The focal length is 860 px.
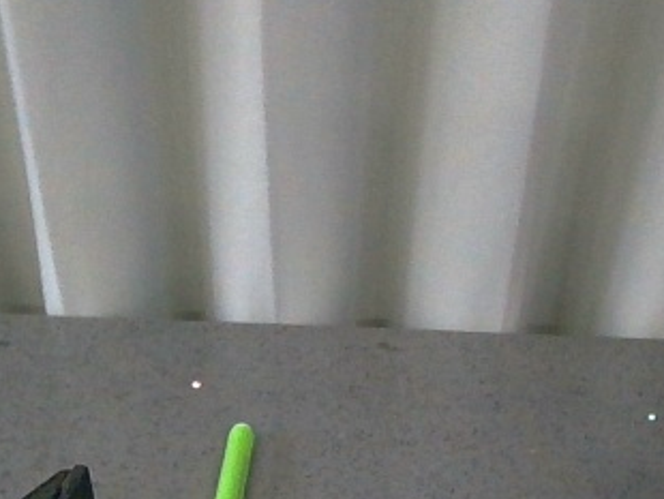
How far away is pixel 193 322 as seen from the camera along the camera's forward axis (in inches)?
25.80

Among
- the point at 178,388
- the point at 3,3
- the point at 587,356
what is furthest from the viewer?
the point at 587,356

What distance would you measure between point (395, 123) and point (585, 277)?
0.20 m

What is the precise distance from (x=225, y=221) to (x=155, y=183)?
5.9 cm

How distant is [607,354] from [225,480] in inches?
12.22

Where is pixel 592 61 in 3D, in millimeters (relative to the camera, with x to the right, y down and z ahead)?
(176, -126, 583)

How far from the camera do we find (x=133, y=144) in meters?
0.62

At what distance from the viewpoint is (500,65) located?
1.823ft

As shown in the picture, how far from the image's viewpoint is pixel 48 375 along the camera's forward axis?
0.59 meters

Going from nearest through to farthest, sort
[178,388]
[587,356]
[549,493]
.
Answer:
[549,493] < [178,388] < [587,356]

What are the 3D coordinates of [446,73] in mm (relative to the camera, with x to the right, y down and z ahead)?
(76, -114, 572)

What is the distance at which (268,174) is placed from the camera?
0.59 metres

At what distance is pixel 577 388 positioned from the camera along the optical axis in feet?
1.95

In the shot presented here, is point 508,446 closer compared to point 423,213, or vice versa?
point 508,446

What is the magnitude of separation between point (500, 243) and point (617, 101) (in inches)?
4.99

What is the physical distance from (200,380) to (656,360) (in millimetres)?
336

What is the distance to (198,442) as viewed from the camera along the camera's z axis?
531mm

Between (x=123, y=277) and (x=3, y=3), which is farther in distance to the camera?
(x=123, y=277)

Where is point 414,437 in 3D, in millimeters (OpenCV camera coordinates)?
(53, 121, 541)

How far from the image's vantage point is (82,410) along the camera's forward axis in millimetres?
558

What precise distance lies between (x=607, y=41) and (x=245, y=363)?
0.33m

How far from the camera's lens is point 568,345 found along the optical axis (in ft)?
2.11

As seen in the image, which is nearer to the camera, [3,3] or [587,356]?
[3,3]
